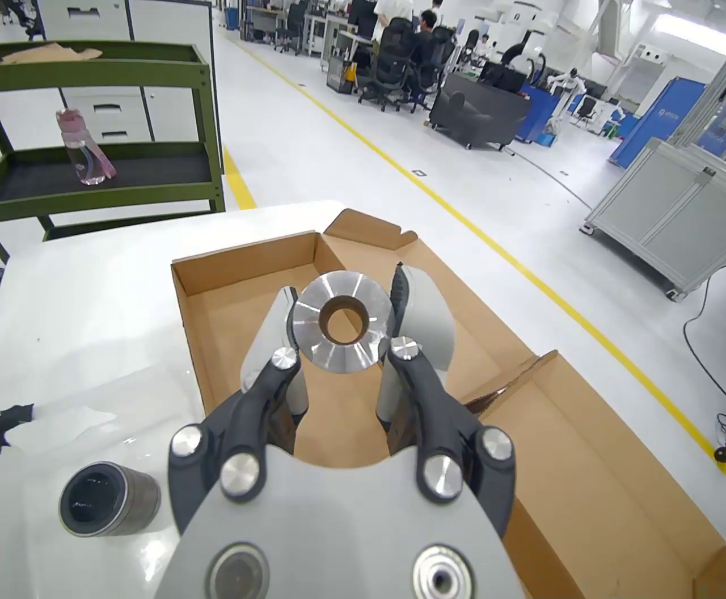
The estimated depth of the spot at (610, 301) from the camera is 151 cm.
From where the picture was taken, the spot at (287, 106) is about 278 cm away.
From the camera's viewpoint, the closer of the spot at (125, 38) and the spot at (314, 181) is the spot at (125, 38).
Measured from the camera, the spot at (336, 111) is 295 cm away.
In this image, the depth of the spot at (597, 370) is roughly 116 cm.
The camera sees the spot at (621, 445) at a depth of 33 cm.
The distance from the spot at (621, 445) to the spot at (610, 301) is 166 cm.
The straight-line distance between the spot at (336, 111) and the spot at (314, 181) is 168 cm.
